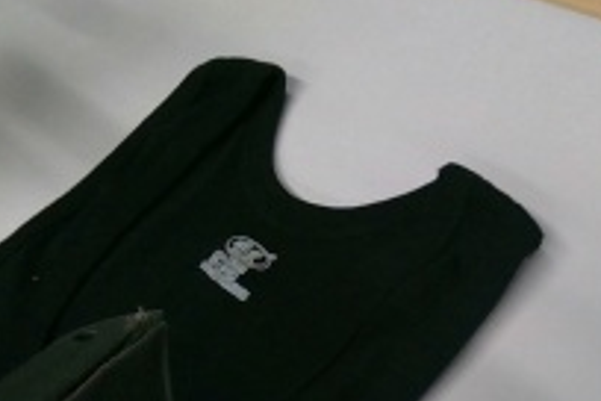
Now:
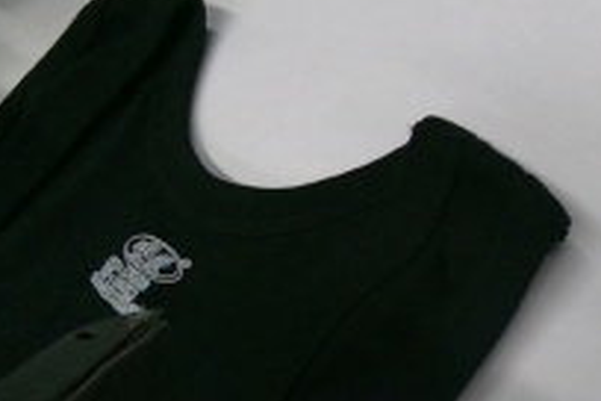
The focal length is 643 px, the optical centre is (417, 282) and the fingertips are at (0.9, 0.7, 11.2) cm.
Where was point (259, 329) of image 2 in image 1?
[325, 302]
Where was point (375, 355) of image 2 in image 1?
[406, 322]
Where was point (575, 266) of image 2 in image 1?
[544, 266]
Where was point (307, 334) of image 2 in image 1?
[359, 306]
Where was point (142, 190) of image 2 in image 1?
[238, 204]
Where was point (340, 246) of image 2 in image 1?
[384, 247]
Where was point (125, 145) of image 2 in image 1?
[225, 172]
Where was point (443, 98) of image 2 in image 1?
[460, 150]
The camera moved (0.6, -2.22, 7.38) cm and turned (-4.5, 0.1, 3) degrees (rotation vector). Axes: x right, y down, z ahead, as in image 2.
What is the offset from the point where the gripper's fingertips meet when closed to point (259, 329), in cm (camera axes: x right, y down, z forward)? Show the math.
Match in image 1: (325, 302)
Lens distortion: small
With the camera's turn undone = (325, 302) rotated by (4.5, -0.1, -3) degrees = (324, 256)
Parallax in y = 256 - 329 = -73 px
Pixels from centre = 256 - 282 = -26 px
Depth = (focal length * move down - pixels from centre * move ahead) / parallax = (643 * (-2.22) - (-26) * 7.38) / (-73) = (-1427.46 - (-191.88)) / (-73) = -1235.58 / (-73) = 16.9 cm
Right of the camera = (x - centre x) * depth / focal length = (259 - 417) * 16.9 / 643 = -4.2 cm
Down from the camera = (y - centre y) * depth / focal length = (329 - 282) * 16.9 / 643 = 1.2 cm
Offset = (right, down, depth) - fingertips = (-4.2, 1.2, 16.9) - (0.9, 0.7, 11.2) = (-5.1, 0.5, 5.7) cm
Between the fingers? no
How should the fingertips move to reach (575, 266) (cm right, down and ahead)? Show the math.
Match in image 1: (544, 266)
Lens distortion: small
With the camera's turn undone = (544, 266) rotated by (4.5, -0.1, -3) degrees = (541, 209)
Parallax in y = 209 - 266 = -57 px
Pixels from centre = 209 - 282 = -73 px
Depth = (focal length * move down - pixels from centre * move ahead) / parallax = (643 * (-2.22) - (-73) * 7.38) / (-57) = (-1427.46 - (-538.74)) / (-57) = -888.72 / (-57) = 15.6 cm
Right of the camera = (x - centre x) * depth / focal length = (575 - 417) * 15.6 / 643 = 3.8 cm
Down from the camera = (y - centre y) * depth / focal length = (266 - 282) * 15.6 / 643 = -0.4 cm
Offset = (right, down, depth) - fingertips = (3.8, -0.4, 15.6) - (0.9, 0.7, 11.2) = (2.9, -1.1, 4.4) cm
Between the fingers? no
